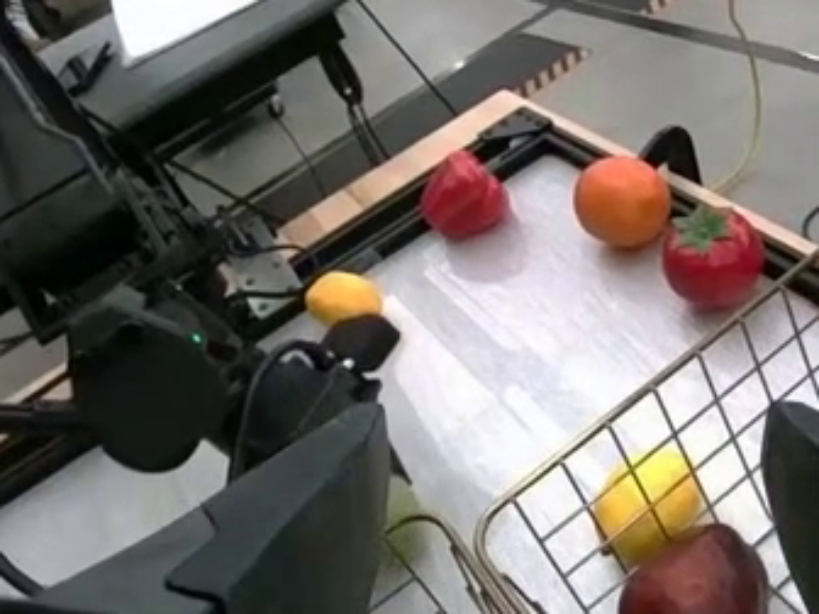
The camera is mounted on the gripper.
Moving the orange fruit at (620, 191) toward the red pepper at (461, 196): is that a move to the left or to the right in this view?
left
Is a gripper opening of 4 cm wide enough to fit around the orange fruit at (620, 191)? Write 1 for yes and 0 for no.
0
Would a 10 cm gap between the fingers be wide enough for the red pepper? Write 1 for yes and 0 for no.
1
